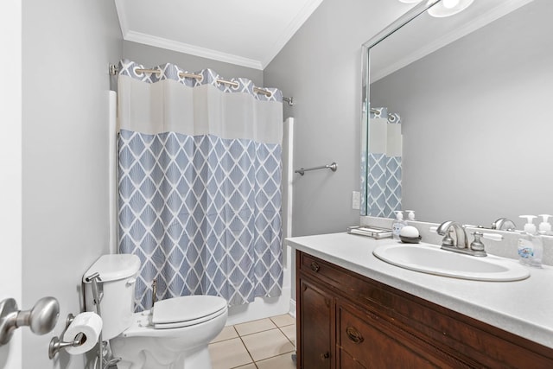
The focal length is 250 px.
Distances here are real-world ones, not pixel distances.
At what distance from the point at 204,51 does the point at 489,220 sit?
271 cm

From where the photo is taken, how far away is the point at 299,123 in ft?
7.34

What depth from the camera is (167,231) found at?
6.25 ft

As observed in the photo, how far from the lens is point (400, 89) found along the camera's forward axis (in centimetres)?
136

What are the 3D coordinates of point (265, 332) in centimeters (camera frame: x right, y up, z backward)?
(-9, -117, -202)

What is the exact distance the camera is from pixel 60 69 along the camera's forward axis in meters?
0.90

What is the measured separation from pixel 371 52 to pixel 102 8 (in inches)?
62.8

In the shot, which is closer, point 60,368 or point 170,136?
point 60,368

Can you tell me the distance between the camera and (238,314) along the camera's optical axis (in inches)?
85.3

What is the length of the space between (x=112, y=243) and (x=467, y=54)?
2.28 m

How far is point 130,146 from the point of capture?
1.83 m

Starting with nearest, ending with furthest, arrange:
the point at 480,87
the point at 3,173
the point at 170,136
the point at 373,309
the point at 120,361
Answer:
the point at 3,173 → the point at 373,309 → the point at 480,87 → the point at 120,361 → the point at 170,136

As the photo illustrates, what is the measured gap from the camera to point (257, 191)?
225cm

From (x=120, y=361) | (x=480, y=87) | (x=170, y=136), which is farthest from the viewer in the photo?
(x=170, y=136)

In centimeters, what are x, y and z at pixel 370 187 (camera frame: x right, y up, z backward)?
(56, -2, -152)

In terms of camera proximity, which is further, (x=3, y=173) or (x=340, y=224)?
(x=340, y=224)

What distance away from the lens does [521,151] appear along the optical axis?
2.97 feet

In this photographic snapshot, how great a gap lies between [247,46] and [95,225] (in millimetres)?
2099

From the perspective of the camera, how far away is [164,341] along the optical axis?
1.32m

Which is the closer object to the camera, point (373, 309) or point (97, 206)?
point (373, 309)

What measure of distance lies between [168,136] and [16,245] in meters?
1.61

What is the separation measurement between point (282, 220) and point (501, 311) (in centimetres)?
194

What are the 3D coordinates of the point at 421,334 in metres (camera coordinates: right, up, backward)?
(0.40, -0.41, -0.70)
